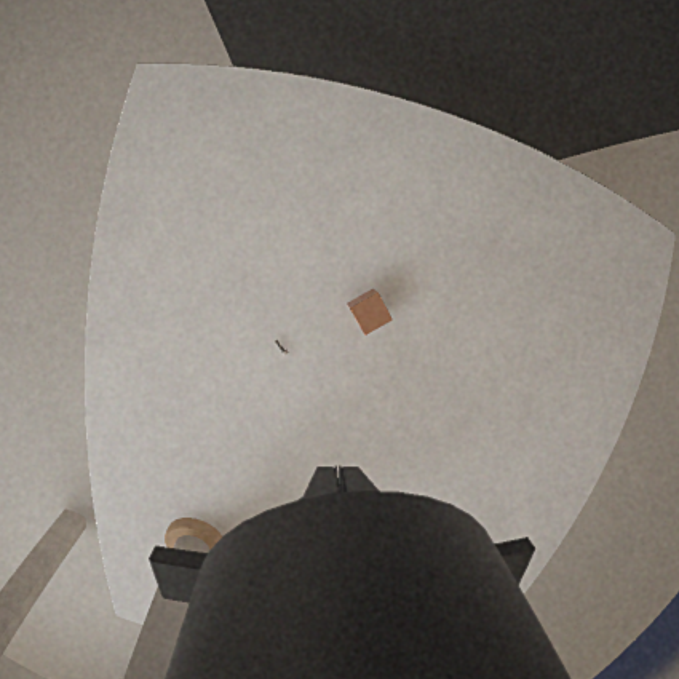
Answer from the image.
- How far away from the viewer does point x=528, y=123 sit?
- 0.645 meters.
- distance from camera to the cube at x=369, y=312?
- 0.370 meters.
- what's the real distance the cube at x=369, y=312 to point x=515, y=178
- 0.245 meters.
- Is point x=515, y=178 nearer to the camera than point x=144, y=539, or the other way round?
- Point x=515, y=178.
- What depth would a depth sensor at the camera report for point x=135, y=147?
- 0.334 meters.
